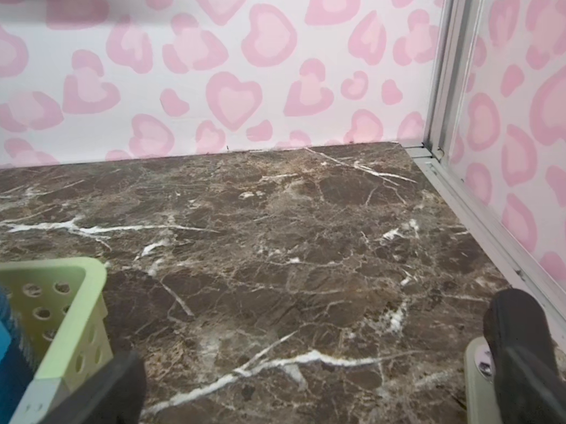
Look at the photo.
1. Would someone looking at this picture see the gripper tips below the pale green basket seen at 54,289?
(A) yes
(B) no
(A)
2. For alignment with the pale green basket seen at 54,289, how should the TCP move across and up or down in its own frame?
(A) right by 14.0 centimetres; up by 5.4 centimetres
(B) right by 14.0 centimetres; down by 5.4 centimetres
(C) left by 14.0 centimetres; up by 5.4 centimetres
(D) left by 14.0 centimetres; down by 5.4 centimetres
(D)
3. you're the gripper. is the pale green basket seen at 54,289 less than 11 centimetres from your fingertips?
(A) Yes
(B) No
(B)
